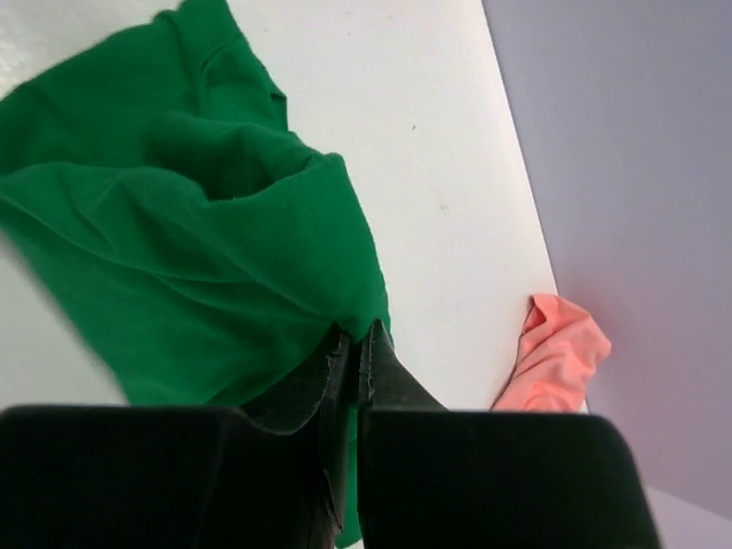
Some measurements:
The estimated depth of point column 48, row 21 from the camera is 24 centimeters.
The estimated depth of point column 715, row 373 from the camera is 50 centimeters.
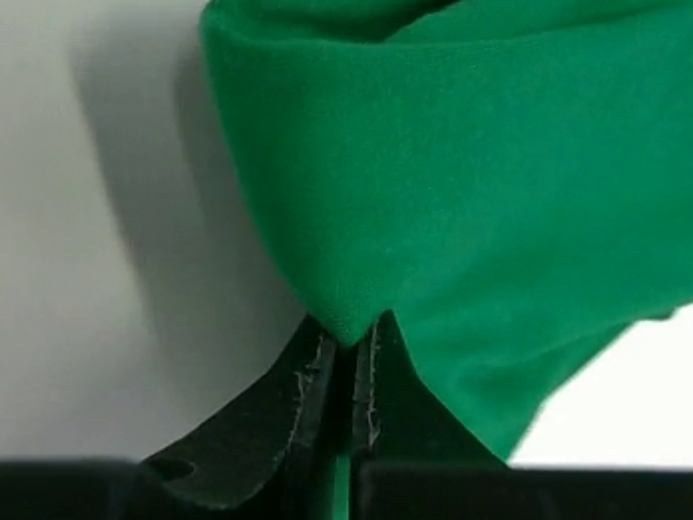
The estimated depth of point column 425, row 70 from the camera is 16 centimeters.
The estimated depth of point column 407, row 190 from the camera is 16 centimeters.
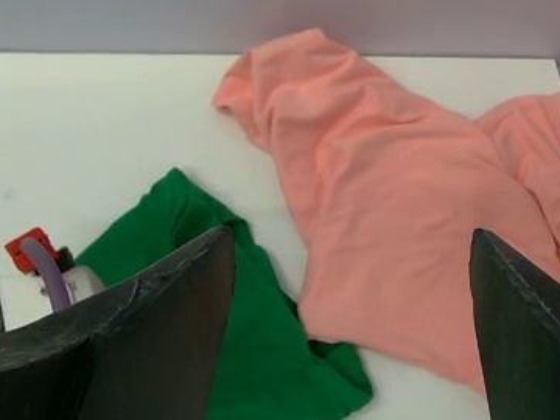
The estimated depth of point column 185, row 49 from the camera is 60 centimeters.
The estimated depth of point column 500, row 265 from the camera is 11 centimeters.
